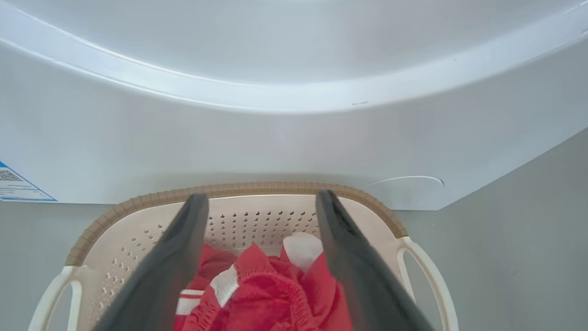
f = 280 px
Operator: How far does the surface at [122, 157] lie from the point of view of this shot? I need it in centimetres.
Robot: 22.3 cm
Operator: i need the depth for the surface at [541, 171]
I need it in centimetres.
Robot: 53.4 cm
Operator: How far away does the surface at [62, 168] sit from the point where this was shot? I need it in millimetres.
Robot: 231 mm
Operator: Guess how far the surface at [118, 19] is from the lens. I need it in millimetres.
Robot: 133 mm
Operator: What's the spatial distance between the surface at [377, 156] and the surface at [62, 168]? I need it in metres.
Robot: 0.288 m
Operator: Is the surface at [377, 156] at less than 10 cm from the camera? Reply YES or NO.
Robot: NO
